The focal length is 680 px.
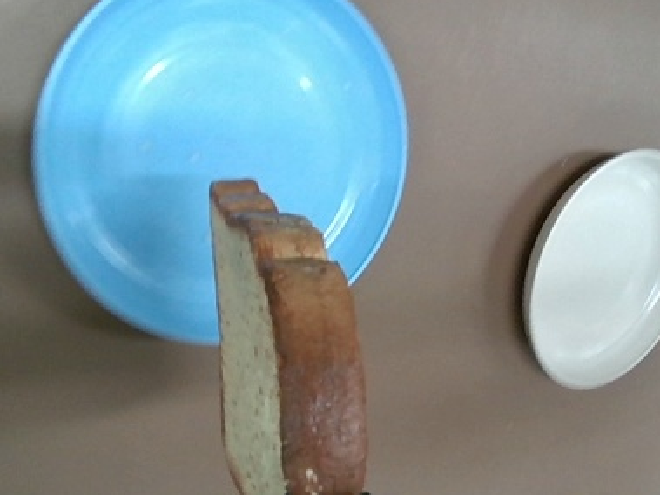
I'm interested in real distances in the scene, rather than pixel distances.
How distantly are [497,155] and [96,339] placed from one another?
0.29 m

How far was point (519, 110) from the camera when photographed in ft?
1.57

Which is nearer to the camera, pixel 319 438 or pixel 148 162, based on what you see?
pixel 319 438

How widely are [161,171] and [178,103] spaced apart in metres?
0.04

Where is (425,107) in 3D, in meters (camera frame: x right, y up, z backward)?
(0.062, 0.090, -0.436)

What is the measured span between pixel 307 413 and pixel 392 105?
0.947 ft

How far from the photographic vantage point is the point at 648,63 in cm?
53.1

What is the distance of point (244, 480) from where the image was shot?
212 mm

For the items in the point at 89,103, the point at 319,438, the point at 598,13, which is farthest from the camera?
the point at 598,13

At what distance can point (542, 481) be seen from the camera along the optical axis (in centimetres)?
60.8

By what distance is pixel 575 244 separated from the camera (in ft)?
1.77

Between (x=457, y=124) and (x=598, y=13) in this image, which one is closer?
(x=457, y=124)

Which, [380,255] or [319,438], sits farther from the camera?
[380,255]

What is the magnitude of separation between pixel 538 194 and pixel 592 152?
6.2 centimetres

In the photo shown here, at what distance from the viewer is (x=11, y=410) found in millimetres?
355

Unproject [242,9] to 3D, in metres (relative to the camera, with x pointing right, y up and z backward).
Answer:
(-0.044, 0.122, -0.353)

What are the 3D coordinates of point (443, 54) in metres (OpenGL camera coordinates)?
(0.073, 0.123, -0.433)

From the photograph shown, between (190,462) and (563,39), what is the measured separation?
1.262 feet

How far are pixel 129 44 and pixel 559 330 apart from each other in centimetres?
40.3

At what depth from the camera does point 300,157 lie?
1.282ft

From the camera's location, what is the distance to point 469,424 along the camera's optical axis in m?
0.54

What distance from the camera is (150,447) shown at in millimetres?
401

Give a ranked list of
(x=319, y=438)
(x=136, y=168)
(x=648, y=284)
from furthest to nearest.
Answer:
(x=648, y=284) → (x=136, y=168) → (x=319, y=438)
